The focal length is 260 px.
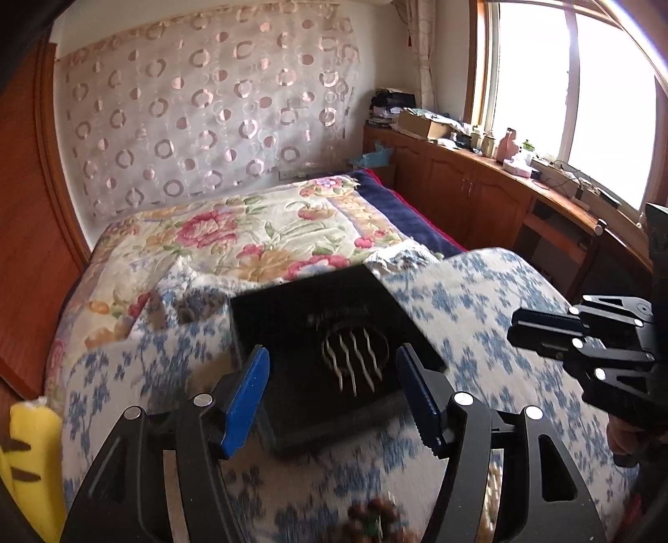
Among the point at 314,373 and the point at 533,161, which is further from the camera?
the point at 533,161

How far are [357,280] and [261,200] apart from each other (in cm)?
104.0

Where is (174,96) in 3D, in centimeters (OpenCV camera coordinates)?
(-108.3, -128.1, 113.7)

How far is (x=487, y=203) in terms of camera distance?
1162 mm

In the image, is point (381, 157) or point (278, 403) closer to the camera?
point (278, 403)

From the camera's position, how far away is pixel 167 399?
17.9cm

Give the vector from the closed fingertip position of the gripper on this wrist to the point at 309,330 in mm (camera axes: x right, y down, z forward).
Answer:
(-22, 7, 101)

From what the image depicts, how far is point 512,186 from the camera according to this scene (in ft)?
3.21

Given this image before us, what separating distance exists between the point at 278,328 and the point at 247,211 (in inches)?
37.46

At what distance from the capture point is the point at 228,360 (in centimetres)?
21.6

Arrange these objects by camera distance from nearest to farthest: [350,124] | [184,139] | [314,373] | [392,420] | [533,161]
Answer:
[392,420] → [314,373] → [533,161] → [184,139] → [350,124]

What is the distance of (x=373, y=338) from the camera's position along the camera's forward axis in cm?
22.6

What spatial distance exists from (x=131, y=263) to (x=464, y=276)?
1033mm

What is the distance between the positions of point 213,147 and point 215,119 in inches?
8.52

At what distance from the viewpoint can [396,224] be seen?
3.290 feet

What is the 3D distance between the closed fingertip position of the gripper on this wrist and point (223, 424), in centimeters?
7.4

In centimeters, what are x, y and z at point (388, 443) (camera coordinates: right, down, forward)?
(4.2, 12.2, 16.6)

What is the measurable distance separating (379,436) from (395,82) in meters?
2.45

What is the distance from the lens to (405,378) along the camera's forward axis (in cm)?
10.1

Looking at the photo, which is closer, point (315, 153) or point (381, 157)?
point (381, 157)

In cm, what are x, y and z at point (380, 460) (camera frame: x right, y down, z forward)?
(3.5, 13.1, 15.6)

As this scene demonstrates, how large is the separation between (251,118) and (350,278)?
1854 millimetres

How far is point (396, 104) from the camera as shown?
1.61m

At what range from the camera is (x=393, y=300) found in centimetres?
20.4

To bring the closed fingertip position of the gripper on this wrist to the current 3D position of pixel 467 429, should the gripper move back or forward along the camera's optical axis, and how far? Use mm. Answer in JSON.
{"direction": "back", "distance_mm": 73}

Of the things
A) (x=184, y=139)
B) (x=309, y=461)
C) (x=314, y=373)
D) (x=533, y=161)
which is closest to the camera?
(x=309, y=461)

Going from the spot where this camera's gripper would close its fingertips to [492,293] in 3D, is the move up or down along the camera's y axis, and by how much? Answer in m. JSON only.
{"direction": "up", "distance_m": 0.022}
